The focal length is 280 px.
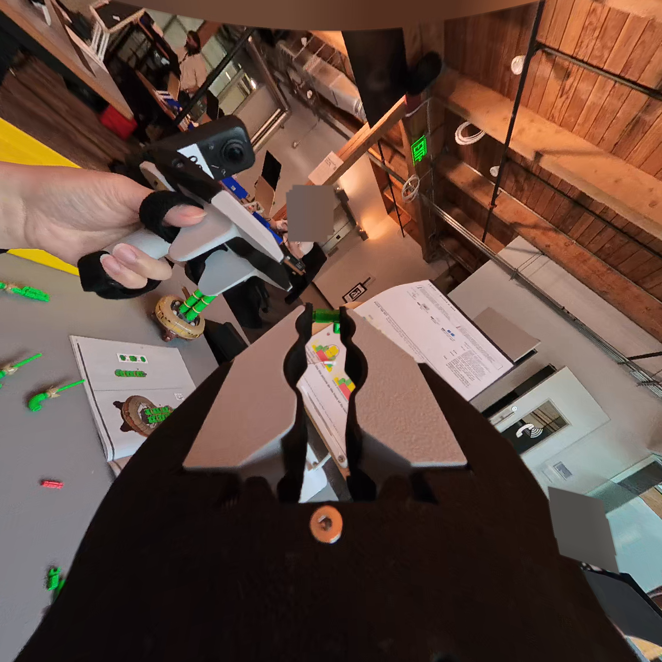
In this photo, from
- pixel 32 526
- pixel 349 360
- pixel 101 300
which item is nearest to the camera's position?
pixel 349 360

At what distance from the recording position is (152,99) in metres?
3.625

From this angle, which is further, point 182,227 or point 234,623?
point 182,227

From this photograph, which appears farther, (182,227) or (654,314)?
(654,314)

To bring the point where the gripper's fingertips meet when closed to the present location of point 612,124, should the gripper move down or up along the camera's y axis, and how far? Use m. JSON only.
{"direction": "up", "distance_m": 1.686}

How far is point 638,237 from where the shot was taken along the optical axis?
2.779m

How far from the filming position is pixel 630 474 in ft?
11.033

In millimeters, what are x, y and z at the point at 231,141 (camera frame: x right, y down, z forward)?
(-93, -178, 260)

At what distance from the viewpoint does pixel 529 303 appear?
4.110 meters

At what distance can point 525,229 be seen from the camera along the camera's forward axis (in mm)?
3752

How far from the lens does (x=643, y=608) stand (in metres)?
1.056

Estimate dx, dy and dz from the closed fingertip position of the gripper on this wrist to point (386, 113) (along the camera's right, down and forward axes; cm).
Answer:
(66.5, -259.3, 317.6)

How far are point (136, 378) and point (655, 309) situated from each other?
4.756 meters

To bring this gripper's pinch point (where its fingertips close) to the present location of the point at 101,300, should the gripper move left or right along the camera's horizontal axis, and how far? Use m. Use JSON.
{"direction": "left", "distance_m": 0.399}

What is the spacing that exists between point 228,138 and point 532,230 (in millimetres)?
4595

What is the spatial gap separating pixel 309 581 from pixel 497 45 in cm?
403.3

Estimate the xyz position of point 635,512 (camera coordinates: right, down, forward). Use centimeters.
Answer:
(323.8, 192.6, 295.2)

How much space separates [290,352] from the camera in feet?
0.328

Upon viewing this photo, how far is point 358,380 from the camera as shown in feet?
0.321

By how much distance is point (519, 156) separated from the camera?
3279 millimetres

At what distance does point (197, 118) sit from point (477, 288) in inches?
185.66

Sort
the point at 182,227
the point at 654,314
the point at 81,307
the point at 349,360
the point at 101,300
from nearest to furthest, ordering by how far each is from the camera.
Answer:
the point at 349,360 → the point at 182,227 → the point at 81,307 → the point at 101,300 → the point at 654,314

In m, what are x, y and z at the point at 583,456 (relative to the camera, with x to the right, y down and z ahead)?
(3.268, 1.624, 3.589)

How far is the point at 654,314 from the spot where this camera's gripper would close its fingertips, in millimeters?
4660

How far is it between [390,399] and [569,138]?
380.2cm

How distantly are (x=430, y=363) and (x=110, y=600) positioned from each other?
0.552 meters
